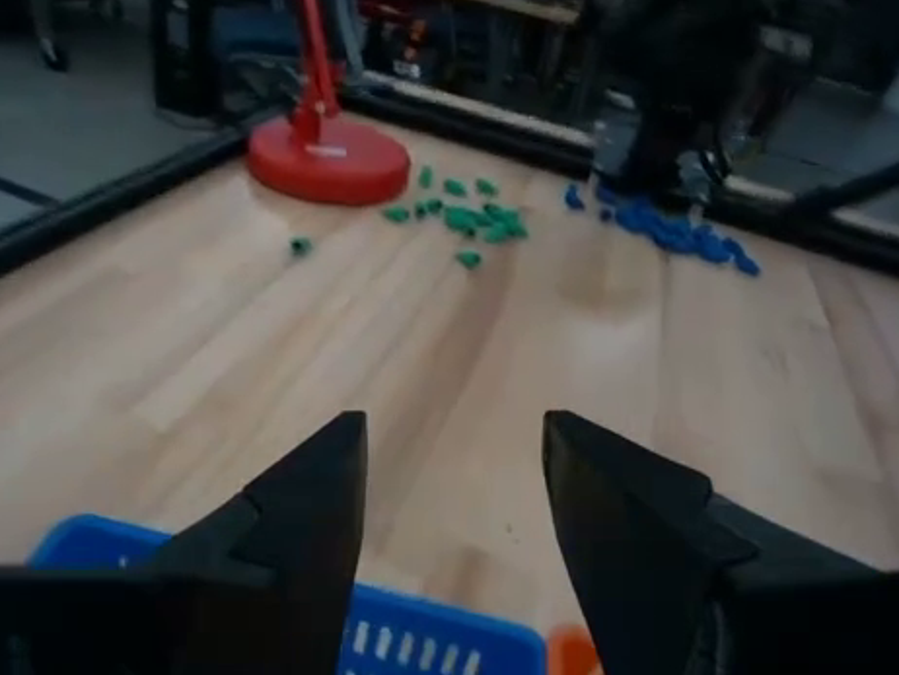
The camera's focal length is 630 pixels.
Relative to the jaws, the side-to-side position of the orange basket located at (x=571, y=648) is 3.9 cm right.
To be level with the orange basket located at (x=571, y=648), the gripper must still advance 5.0 cm.
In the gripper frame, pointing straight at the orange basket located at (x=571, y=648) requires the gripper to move down.
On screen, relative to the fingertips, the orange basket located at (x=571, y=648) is lower.
